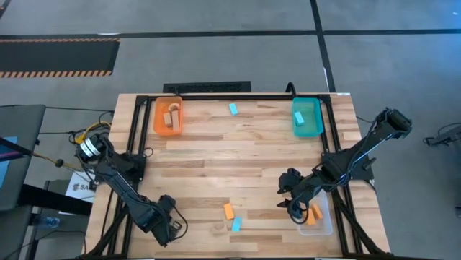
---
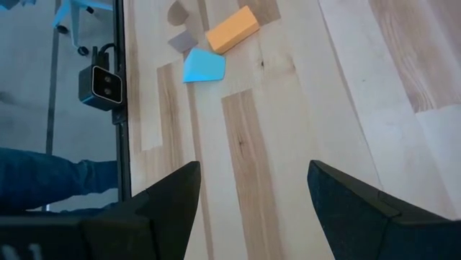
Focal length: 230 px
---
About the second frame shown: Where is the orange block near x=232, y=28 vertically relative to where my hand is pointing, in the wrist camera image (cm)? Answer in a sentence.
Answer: Looking through the wrist camera, the vertical separation between the gripper's forward line and the orange block near x=232, y=28 is 7.3 centimetres up.
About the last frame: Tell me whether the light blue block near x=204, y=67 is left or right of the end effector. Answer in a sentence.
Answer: Measured against the claw, the light blue block near x=204, y=67 lies left.
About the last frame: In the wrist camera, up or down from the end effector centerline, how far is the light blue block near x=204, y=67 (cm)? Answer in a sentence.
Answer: For the arm to point straight at the light blue block near x=204, y=67, its up/down shift in the gripper's own frame is 3.1 centimetres up.
